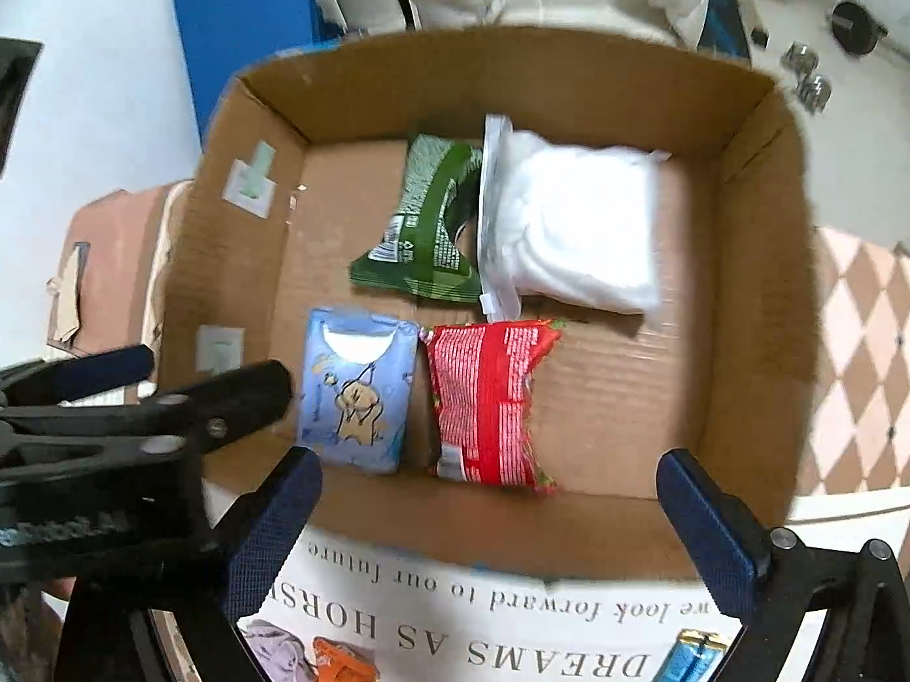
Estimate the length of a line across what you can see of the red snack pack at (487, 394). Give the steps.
Real size ≈ 9.0 cm
Endpoints: (481, 484), (493, 322)
Apparent size = sqrt((493 - 481)^2 + (484 - 322)^2) = 162 px
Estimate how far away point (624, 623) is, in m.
0.228
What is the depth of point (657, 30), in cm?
54.5
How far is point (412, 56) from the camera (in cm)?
17.9
